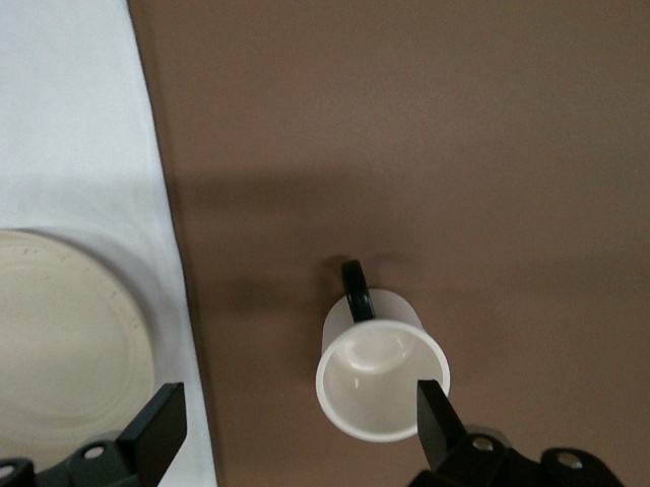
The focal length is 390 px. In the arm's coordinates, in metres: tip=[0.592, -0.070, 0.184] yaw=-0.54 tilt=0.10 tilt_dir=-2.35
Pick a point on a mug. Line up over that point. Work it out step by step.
Mug: pixel (381, 375)
Going straight down, the gripper lands at: (318, 268)
Gap right in the picture ≈ 0.057 m
Gap up in the picture ≈ -0.100 m
Picture right, in the arm's axes = (cos(yaw), sin(yaw)) = (cos(-0.54), sin(-0.54)) = (0.858, -0.514)
Picture up, in the arm's axes = (-sin(yaw), cos(yaw)) = (0.514, 0.858)
Move = gap right * picture right + gap up * picture up = 0.057 * (0.858, -0.514) + (-0.100) * (0.514, 0.858) = (-0.002, -0.115) m
Target = tip + move = (0.592, -0.070) + (-0.002, -0.115) = (0.590, -0.185) m
Length of the move = sqrt((-0.002)^2 + (-0.115)^2) = 0.115 m
Lined up already (within 0.02 m)? 0.115 >= 0.02, so no
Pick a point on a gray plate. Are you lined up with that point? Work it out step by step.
Gray plate: pixel (61, 335)
Going straight down, the gripper lands at: (318, 268)
Gap right in the picture ≈ -0.233 m
Gap up in the picture ≈ -0.059 m
Picture right, in the arm's axes = (cos(yaw), sin(yaw)) = (cos(-0.54), sin(-0.54)) = (0.858, -0.514)
Picture up, in the arm's axes = (-sin(yaw), cos(yaw)) = (0.514, 0.858)
Move = gap right * picture right + gap up * picture up = -0.233 * (0.858, -0.514) + (-0.059) * (0.514, 0.858) = (-0.230, 0.069) m
Target = tip + move = (0.592, -0.070) + (-0.230, 0.069) = (0.362, -0.001) m
Length of the move = sqrt((-0.230)^2 + 0.069^2) = 0.240 m
Lined up (within 0.02 m)? 0.240 >= 0.02, so no
